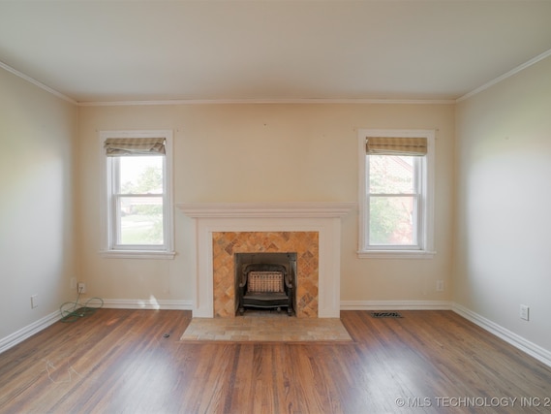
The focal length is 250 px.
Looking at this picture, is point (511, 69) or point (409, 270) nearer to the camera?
point (511, 69)

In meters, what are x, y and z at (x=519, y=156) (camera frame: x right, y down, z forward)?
(2.27, -0.47, 2.49)

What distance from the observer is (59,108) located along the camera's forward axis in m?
2.77

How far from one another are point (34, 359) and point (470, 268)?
175 inches

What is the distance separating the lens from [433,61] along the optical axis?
2317 millimetres

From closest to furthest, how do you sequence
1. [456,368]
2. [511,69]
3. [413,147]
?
1. [456,368]
2. [511,69]
3. [413,147]

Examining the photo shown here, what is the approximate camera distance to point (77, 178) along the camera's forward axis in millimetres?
3036

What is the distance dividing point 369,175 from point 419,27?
64.9 inches

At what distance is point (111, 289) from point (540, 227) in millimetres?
4503

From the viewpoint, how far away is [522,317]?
245 cm

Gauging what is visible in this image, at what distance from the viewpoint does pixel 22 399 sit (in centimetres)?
163

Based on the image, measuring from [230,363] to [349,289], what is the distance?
5.66 feet

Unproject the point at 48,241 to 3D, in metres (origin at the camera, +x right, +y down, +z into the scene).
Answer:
(-2.48, 0.38, 2.63)

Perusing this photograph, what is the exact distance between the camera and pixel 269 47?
202 centimetres

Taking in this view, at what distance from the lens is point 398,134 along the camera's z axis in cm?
320

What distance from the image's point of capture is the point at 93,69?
7.44 ft

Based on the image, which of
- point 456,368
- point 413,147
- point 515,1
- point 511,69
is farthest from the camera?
point 413,147

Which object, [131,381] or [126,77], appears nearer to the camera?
[131,381]

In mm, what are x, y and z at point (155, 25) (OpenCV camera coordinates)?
(-847, -1272, 1731)

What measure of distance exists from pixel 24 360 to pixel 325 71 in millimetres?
3679

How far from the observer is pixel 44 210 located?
8.45 ft

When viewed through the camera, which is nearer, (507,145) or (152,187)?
(507,145)

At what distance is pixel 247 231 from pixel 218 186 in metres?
0.68
